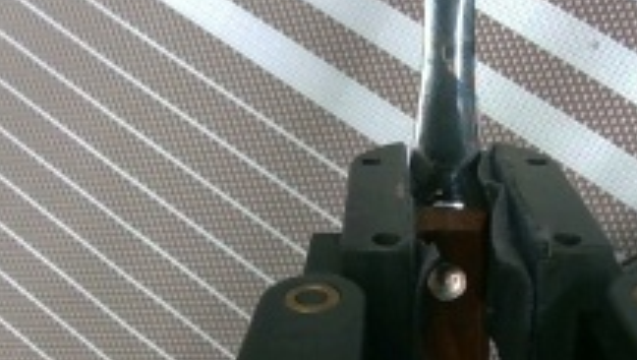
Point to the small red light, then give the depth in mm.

I don't see the small red light anywhere in the frame.

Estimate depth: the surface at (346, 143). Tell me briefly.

185 mm from the camera.

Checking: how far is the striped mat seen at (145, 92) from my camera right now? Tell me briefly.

208 mm, roughly.

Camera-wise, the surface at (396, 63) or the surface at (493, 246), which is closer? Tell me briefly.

The surface at (493, 246), by the look of it.

